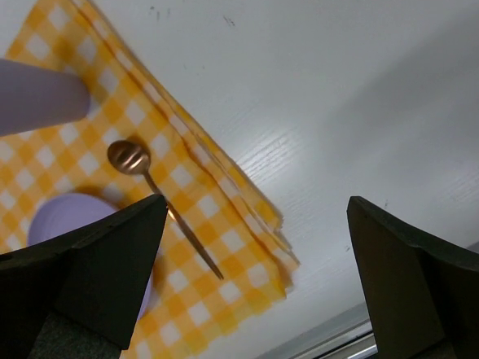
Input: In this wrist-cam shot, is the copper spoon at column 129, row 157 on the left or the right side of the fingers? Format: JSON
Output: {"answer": "left"}
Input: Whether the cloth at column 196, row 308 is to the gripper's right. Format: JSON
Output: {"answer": false}
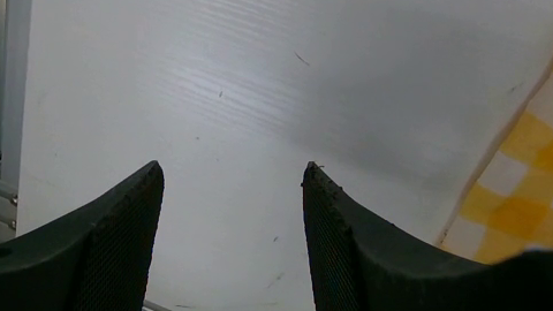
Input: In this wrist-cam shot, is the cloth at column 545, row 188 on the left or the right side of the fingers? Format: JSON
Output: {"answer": "right"}
